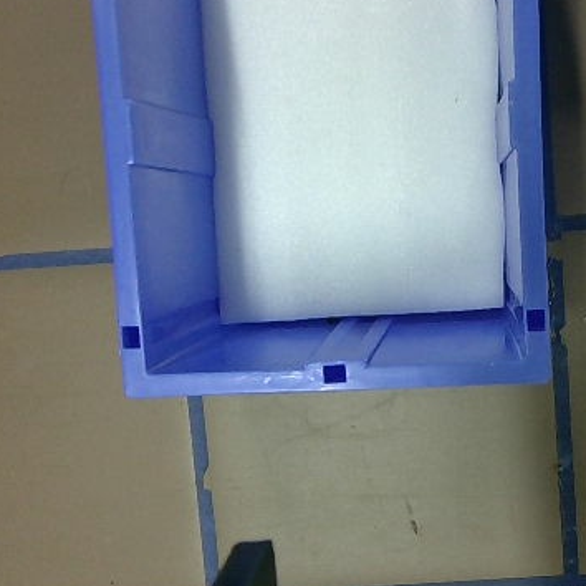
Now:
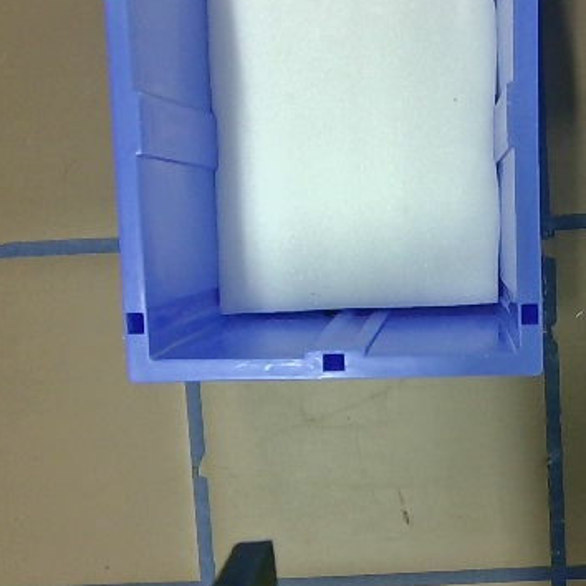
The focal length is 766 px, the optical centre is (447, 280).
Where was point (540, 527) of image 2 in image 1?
[552, 535]
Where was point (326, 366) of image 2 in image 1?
[328, 378]
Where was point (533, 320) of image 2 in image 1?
[539, 326]
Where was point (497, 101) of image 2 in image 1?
[499, 101]
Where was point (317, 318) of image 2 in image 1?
[319, 327]
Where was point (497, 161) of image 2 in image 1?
[500, 162]
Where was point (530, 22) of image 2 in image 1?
[531, 18]
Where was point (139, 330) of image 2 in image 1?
[135, 344]
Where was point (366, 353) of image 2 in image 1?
[368, 363]
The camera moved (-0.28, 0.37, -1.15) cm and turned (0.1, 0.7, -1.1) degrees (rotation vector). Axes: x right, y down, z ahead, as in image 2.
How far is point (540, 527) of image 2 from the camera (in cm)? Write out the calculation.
Match in image 1: (552, 535)
Lens distortion: small
With the camera's turn undone = (552, 535) rotated by (-0.1, -0.7, 1.1) degrees = (538, 538)
Shift in y = 538 - 527 = 11 px
Pixels from centre = 538 - 280 = 258 px
Depth = (focal length * move down - pixels from centre * move ahead) / shift = (766 * 0.37 - 258 * (-1.15)) / 11 = (283.42 - (-296.7)) / 11 = 580.12 / 11 = 52.7 cm
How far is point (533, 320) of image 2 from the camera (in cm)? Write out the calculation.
Match in image 1: (539, 326)
Lens distortion: small
With the camera's turn undone = (539, 326) rotated by (-0.1, -0.7, 1.1) degrees = (529, 329)
Shift in y = 329 - 320 = 9 px, too small to triangulate
Estimated depth: about 37.4 cm
